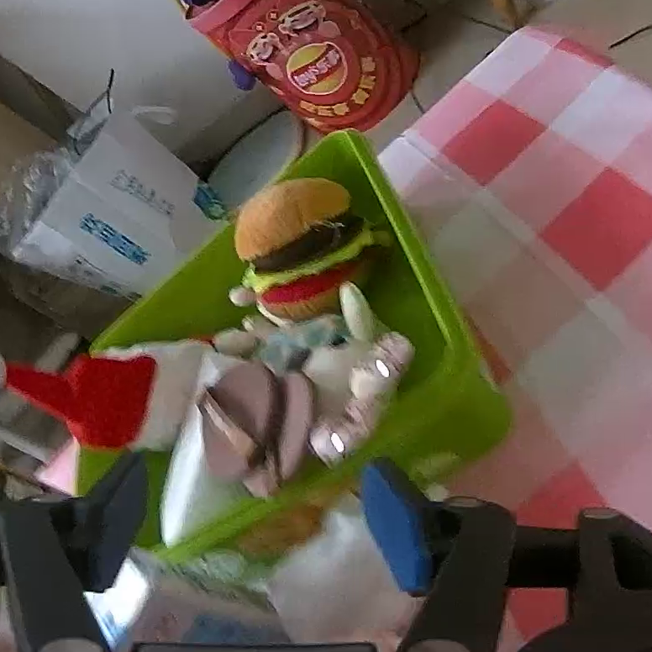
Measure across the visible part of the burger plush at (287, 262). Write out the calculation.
Real size ≈ 8.1 cm
Endpoints: (258, 307), (341, 185)
Size in the image = √((341 - 258)² + (307 - 185)²) = 148 px
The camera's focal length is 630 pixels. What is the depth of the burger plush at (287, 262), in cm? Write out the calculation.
Distance = focal length × real size / size in the image = 630 × 8.1 / 148 = 34.5 cm
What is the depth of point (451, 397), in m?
0.211
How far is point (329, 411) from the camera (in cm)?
23.3
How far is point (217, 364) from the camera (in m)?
0.308
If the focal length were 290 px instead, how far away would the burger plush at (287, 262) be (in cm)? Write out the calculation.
Distance = focal length × real size / size in the image = 290 × 8.1 / 148 = 15.9 cm
